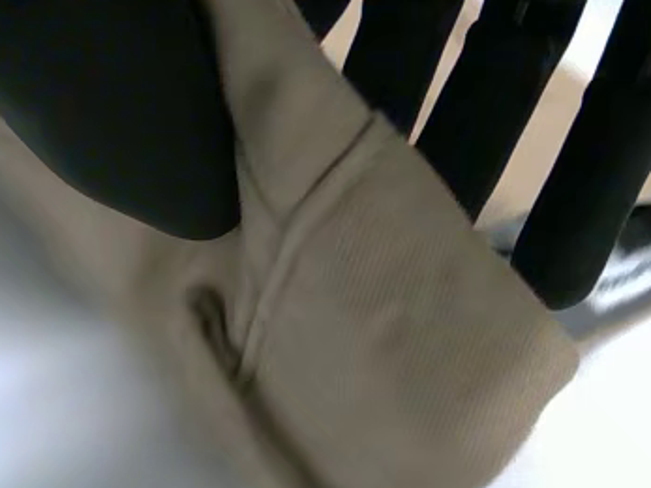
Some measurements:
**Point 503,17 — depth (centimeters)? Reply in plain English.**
Looking through the camera, point 503,17 is about 13.1 centimeters away.

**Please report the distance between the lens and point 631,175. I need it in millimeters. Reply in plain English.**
In camera coordinates, point 631,175 has a depth of 123 millimeters.

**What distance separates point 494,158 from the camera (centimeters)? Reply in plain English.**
Seen from the camera, point 494,158 lies at a depth of 14.0 centimeters.

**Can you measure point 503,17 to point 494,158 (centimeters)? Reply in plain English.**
In the real scene, point 503,17 and point 494,158 are separated by 2.5 centimeters, point to point.

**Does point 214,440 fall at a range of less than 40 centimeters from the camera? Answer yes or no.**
yes

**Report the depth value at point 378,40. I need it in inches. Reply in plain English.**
Along the camera's viewing axis, point 378,40 is 5.4 inches out.

